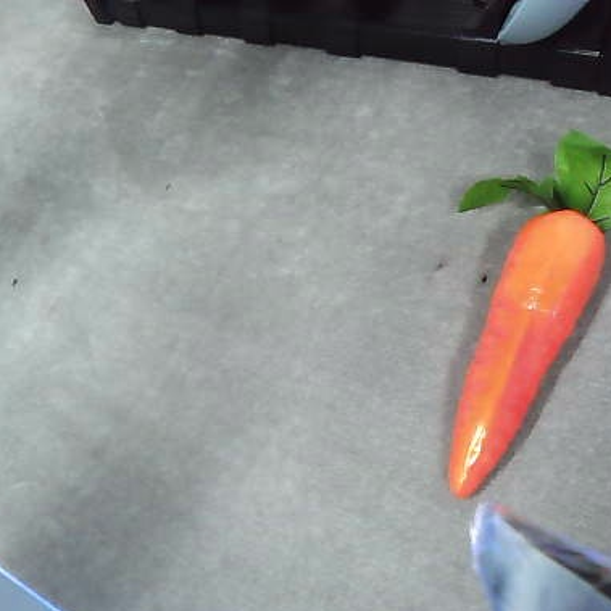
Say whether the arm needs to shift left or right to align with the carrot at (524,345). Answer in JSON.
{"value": "right"}

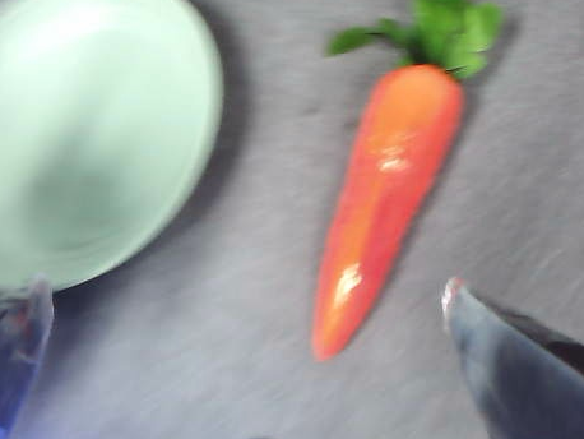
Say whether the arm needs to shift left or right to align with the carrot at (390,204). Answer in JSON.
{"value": "right"}

